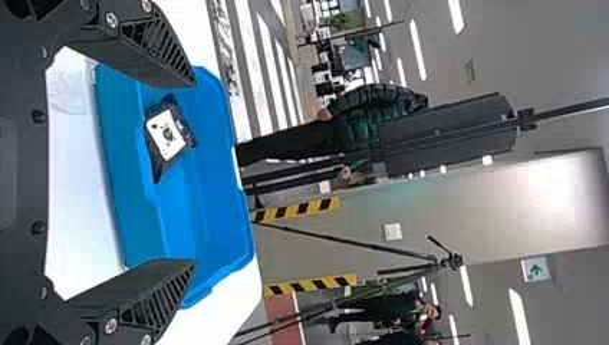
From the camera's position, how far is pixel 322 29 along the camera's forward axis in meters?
7.366

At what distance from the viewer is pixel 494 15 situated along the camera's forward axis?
135.09 inches

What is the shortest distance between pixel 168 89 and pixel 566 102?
3104 mm

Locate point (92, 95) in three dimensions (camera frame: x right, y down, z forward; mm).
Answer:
(-253, -88, 361)

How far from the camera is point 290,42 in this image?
21.383ft

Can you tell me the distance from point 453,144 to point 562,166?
3.879 feet

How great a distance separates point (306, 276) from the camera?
260.7 centimetres

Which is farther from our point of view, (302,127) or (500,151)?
(302,127)

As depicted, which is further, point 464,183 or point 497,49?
point 497,49

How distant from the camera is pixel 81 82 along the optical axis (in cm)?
35.2

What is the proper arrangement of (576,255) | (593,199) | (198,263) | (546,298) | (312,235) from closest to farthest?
(198,263) < (312,235) < (593,199) < (576,255) < (546,298)

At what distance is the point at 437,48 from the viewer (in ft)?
17.722

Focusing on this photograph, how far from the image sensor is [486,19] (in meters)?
3.627

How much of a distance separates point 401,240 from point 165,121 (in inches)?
91.22

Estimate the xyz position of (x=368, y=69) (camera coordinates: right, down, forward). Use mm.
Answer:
(1365, -2346, 7208)

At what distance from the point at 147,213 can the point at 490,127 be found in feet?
5.739

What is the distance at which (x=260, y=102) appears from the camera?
148.17 inches

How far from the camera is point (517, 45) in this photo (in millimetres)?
3088

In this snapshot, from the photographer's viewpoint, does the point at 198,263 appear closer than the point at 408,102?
Yes

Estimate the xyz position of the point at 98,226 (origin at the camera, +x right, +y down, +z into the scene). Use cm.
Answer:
(-23.0, 6.0, 33.7)

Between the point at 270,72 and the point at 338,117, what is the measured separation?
2456mm

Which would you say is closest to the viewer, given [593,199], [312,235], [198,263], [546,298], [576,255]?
[198,263]

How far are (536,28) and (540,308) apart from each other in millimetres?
3009
